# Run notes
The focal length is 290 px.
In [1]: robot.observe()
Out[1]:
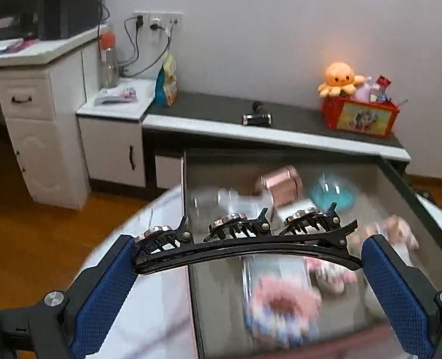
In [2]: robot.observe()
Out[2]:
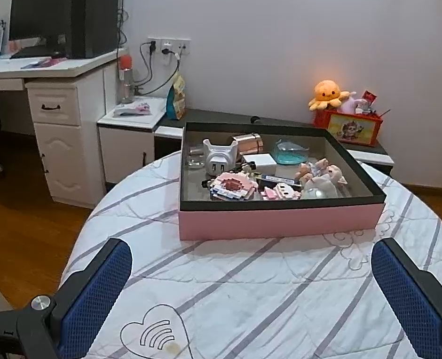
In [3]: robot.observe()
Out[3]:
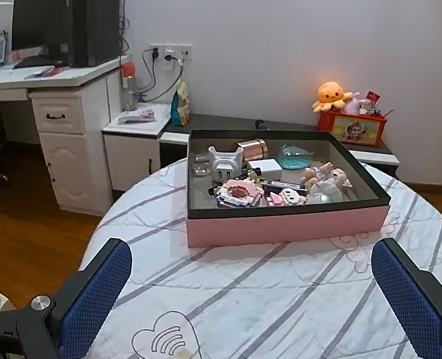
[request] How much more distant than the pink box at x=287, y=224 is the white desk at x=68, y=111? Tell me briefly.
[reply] 769 millimetres behind.
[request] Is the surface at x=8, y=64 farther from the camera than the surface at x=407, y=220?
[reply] Yes.
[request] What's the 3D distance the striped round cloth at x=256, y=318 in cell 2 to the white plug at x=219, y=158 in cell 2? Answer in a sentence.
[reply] I get 242 millimetres.
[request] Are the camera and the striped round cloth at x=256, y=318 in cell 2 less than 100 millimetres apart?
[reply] No.
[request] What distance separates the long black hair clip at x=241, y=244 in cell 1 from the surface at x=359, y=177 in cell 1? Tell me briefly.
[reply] About 334 millimetres apart.
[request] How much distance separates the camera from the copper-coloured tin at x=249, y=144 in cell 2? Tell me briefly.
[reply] Depth: 500 millimetres.
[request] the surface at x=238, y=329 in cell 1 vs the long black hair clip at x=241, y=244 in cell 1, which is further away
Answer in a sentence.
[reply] The surface at x=238, y=329 in cell 1 sits farther back.
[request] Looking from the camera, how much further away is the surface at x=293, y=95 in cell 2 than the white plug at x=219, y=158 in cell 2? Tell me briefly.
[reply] Estimated 1083 millimetres.
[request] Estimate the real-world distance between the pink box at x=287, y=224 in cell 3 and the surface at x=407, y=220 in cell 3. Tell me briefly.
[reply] Estimated: 220 millimetres.
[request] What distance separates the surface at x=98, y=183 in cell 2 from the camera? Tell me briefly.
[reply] Somewhere near 1430 millimetres.
